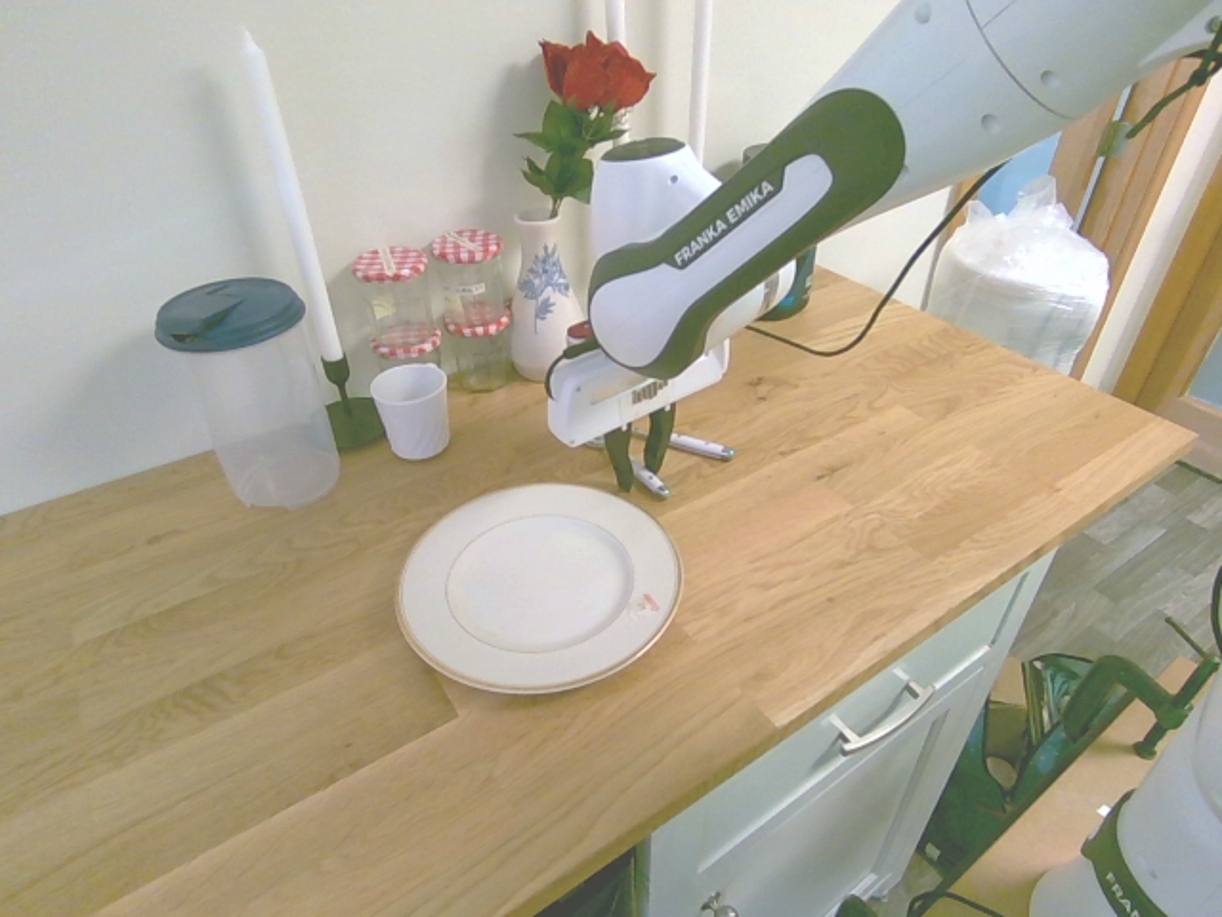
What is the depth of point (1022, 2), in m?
0.334
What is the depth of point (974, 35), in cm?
35.4
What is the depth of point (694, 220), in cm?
45.7
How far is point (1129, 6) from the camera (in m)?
0.316
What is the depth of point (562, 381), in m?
0.664
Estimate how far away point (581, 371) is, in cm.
66.1
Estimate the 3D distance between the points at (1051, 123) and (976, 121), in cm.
3.8
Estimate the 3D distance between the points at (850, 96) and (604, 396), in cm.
35.8
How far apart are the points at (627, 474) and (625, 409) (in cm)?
9.1
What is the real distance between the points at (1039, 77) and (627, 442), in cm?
47.1
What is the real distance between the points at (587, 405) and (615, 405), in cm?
3.4
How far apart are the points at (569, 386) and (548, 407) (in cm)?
4.3
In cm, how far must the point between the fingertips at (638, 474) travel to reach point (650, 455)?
2.4
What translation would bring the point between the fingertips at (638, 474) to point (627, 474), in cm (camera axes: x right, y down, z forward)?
-1.3, -0.1, -3.1
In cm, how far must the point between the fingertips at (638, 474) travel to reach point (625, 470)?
3.9
